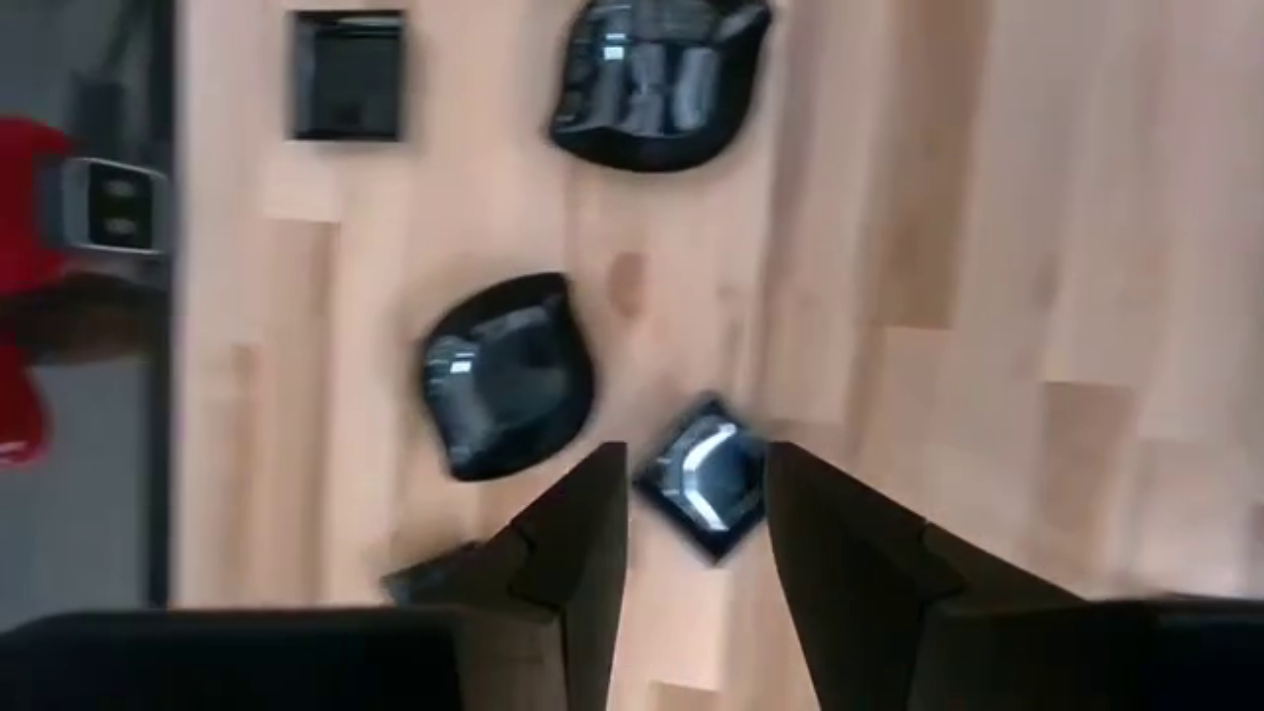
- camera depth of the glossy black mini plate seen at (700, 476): 12.3 inches
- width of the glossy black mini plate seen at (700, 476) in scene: 2.4 inches
